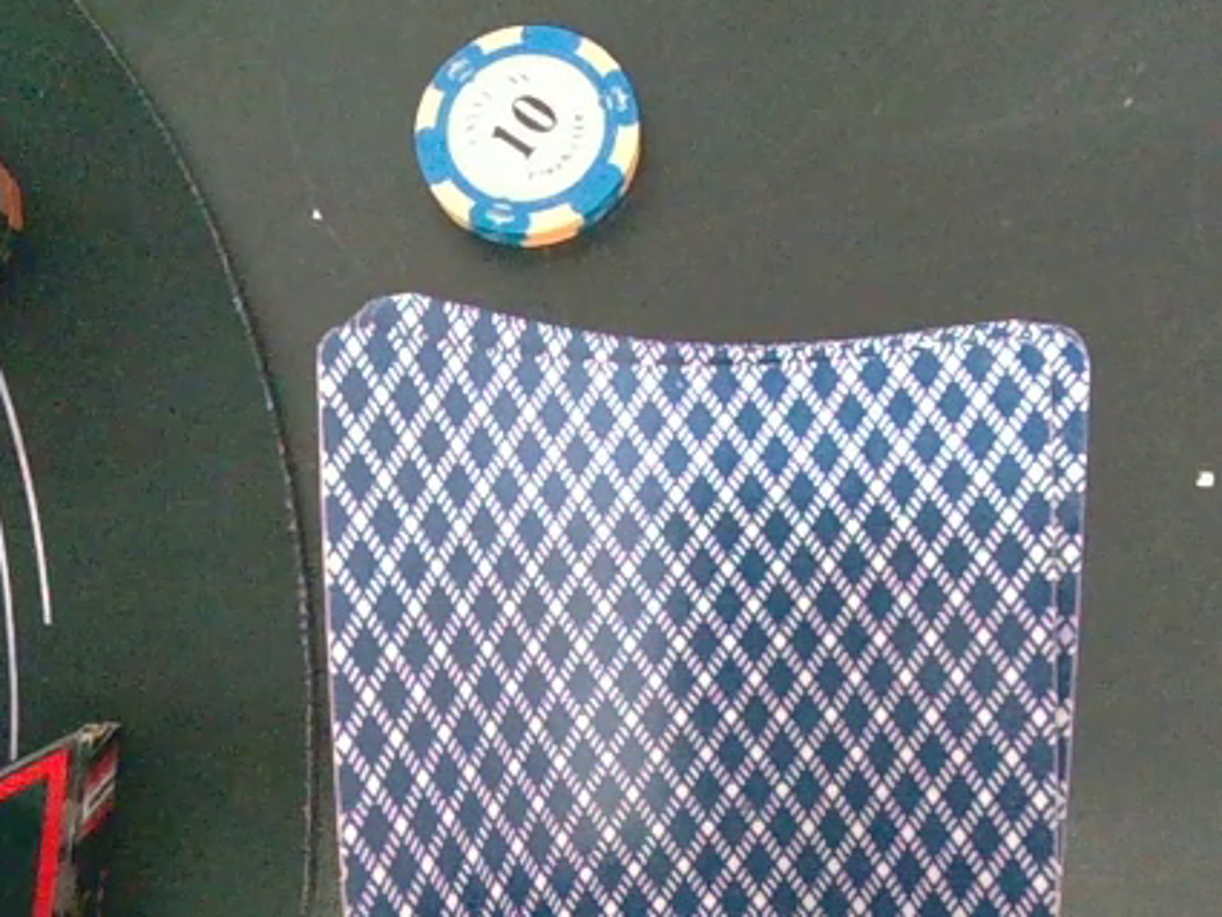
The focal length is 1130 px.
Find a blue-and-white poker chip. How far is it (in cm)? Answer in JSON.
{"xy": [530, 119], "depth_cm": 19.7}
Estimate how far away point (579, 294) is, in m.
0.198
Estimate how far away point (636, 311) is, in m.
0.197
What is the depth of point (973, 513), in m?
0.084
